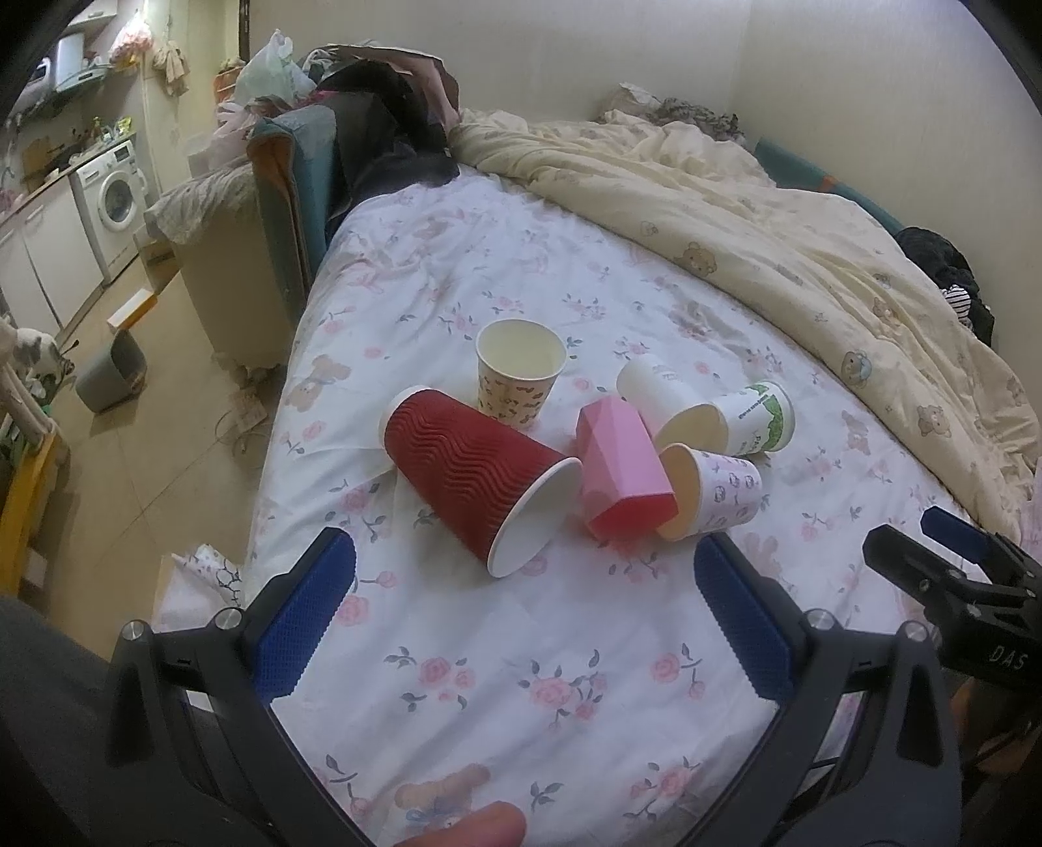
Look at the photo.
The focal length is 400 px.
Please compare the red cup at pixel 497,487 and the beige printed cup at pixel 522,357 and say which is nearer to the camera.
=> red cup
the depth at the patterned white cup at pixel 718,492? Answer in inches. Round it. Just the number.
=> 10
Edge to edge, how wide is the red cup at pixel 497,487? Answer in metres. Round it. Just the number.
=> 0.07
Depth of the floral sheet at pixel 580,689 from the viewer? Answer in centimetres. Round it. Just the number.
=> 20
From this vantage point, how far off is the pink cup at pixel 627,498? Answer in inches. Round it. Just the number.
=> 10
